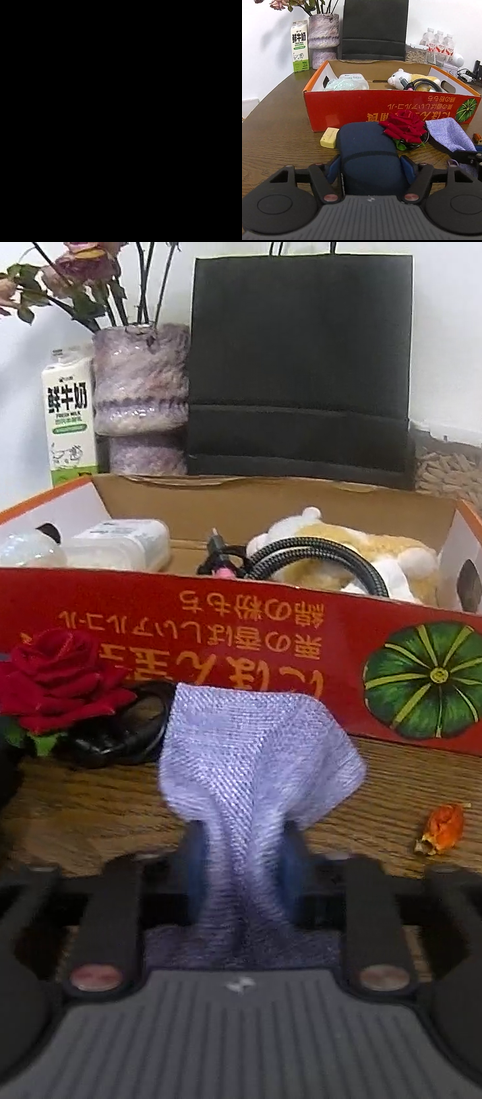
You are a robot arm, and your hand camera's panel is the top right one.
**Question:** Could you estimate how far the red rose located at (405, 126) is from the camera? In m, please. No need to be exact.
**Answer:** 0.16

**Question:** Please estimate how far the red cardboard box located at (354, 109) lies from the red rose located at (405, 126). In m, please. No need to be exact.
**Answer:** 0.08

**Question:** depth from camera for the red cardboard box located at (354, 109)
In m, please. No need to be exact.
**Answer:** 0.19

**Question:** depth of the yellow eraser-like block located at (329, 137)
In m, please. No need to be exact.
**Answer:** 0.19

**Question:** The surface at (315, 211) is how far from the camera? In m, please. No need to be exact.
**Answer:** 0.05

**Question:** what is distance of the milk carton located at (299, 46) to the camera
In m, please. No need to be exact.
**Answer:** 0.48

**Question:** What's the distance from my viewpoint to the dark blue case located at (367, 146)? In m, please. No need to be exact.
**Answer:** 0.14

